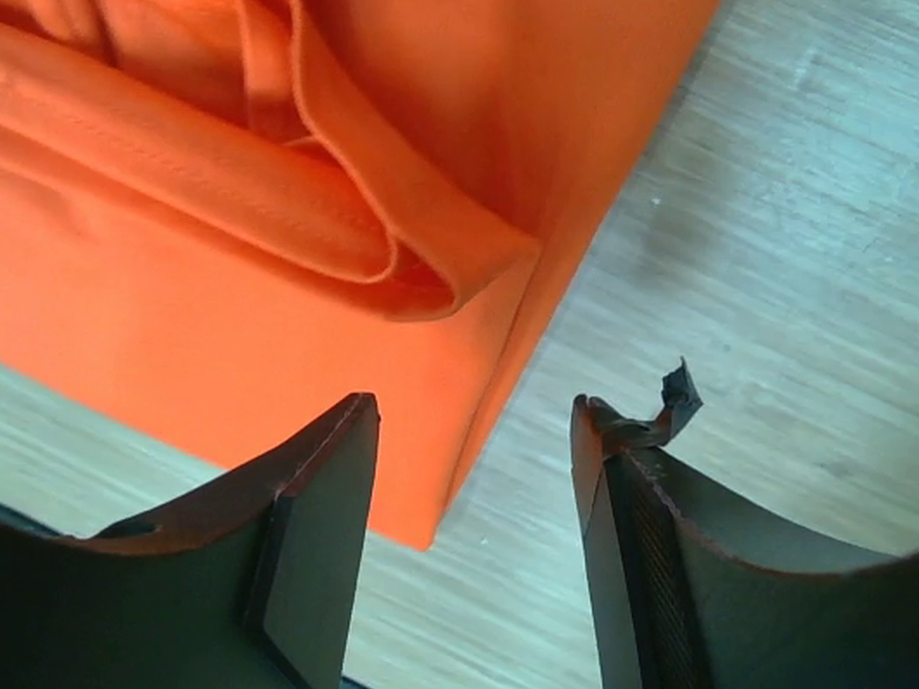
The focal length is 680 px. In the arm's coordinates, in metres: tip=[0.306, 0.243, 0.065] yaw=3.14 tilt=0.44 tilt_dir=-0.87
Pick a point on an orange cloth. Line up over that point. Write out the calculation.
Orange cloth: at (263, 167)
Going straight down, the gripper lands at: (511, 335)
Offset right in the picture ~ -0.053 m
Offset up in the picture ~ 0.046 m
Picture right, in the arm's axes = (cos(yaw), sin(yaw)) = (cos(3.14), sin(3.14)) = (-1.000, 0.002)
Picture up, in the arm's axes = (-sin(yaw), cos(yaw)) = (-0.002, -1.000)
Move = offset right * picture right + offset up * picture up = -0.053 * (-1.000, 0.002) + 0.046 * (-0.002, -1.000) = (0.053, -0.046) m
Goal = tip + move = (0.306, 0.243) + (0.053, -0.046) = (0.359, 0.197) m
Distance to move = sqrt(0.053**2 + (-0.046)**2) = 0.070 m
Already lined up (within 0.02 m)? 0.070 >= 0.02, so no
